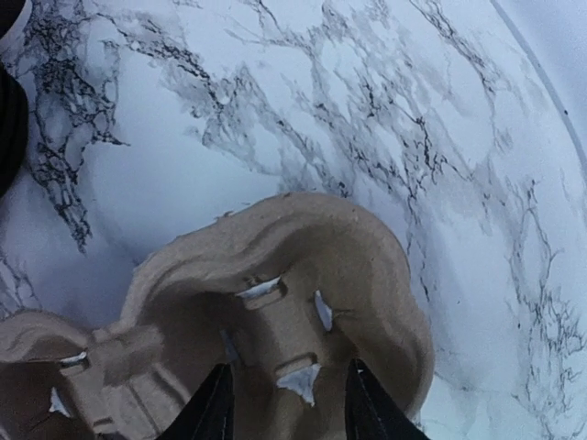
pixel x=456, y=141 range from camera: 16 centimetres
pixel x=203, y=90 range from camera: 15 centimetres
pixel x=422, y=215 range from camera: 15 centimetres
